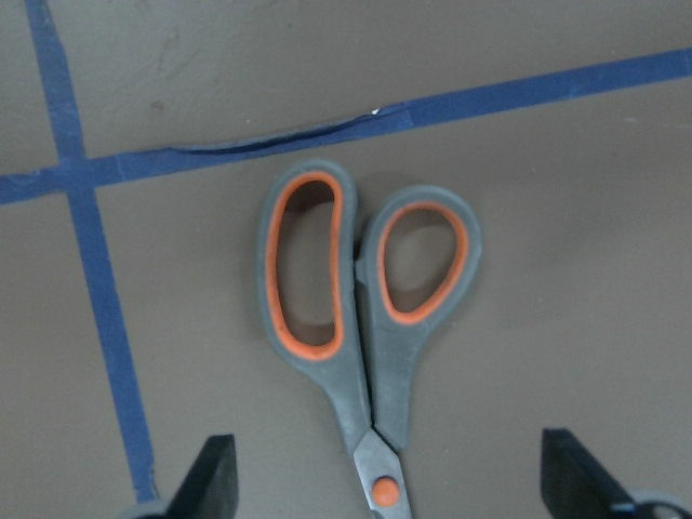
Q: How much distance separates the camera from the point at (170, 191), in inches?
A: 7.0 inches
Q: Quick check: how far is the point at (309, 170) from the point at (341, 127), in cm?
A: 1.9 centimetres
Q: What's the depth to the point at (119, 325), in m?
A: 0.181 metres
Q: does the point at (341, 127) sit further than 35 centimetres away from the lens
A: no
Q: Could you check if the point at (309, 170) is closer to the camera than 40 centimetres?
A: yes
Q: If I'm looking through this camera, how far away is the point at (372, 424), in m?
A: 0.184 metres
